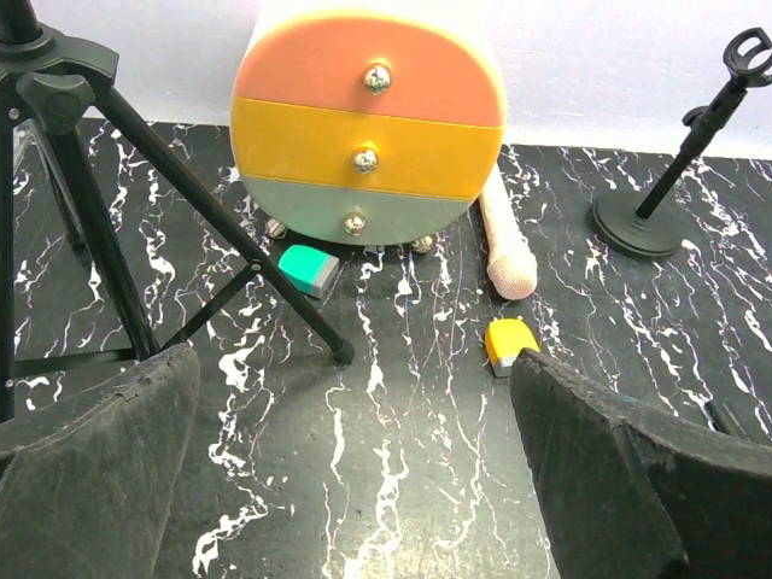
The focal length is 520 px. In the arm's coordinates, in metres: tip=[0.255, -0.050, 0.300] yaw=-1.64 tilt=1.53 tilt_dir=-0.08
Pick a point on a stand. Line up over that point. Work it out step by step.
Stand: at (35, 75)
Going straight down, the gripper lands at: (306, 557)
Offset right in the image ≈ -0.129 m
Offset up in the image ≈ 0.117 m
Image right, in the arm's axes = (cos(yaw), sin(yaw)) = (cos(-1.64), sin(-1.64)) = (-0.069, -0.998)
Image up, in the arm's axes = (-sin(yaw), cos(yaw)) = (0.998, -0.069)
Move = offset right · image right + offset up · image up = -0.129 · (-0.069, -0.998) + 0.117 · (0.998, -0.069) = (0.126, 0.121) m
Target = tip + move = (0.255, -0.050) + (0.126, 0.121) = (0.381, 0.071) m
Distance to move = √(0.126² + 0.121²) = 0.175 m
Already lined up (within 0.02 m)? 0.175 ≥ 0.02, so no
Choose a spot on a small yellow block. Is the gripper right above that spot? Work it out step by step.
Small yellow block: at (508, 332)
Going straight down, the gripper lands at: (306, 557)
Offset right in the image ≈ 0.177 m
Offset up in the image ≈ 0.194 m
Image right, in the arm's axes = (cos(yaw), sin(yaw)) = (cos(-1.64), sin(-1.64)) = (-0.069, -0.998)
Image up, in the arm's axes = (-sin(yaw), cos(yaw)) = (0.998, -0.069)
Move = offset right · image right + offset up · image up = 0.177 · (-0.069, -0.998) + 0.194 · (0.998, -0.069) = (0.181, -0.190) m
Target = tip + move = (0.255, -0.050) + (0.181, -0.190) = (0.436, -0.240) m
Distance to move = √(0.181² + (-0.190)²) = 0.262 m
Lined up (within 0.02 m)? 0.262 ≥ 0.02, so no
